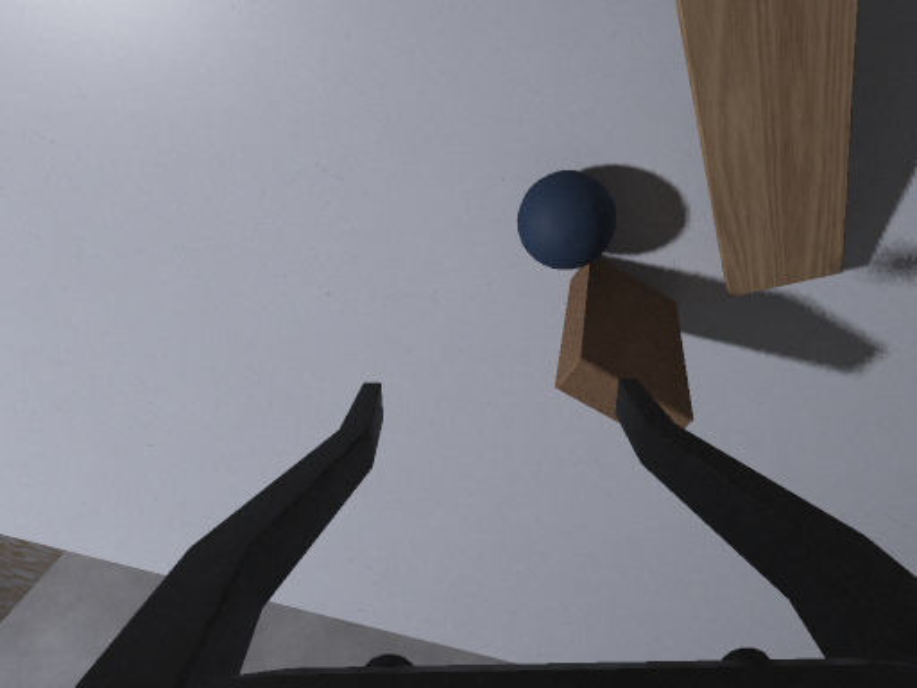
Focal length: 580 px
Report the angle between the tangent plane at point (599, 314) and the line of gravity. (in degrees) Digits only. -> 0
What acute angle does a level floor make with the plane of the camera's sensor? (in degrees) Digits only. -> 37
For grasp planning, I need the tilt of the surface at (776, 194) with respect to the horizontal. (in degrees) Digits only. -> 22
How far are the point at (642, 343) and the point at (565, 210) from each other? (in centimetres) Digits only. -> 5.9
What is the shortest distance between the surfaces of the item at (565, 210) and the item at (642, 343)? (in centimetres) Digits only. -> 0.5
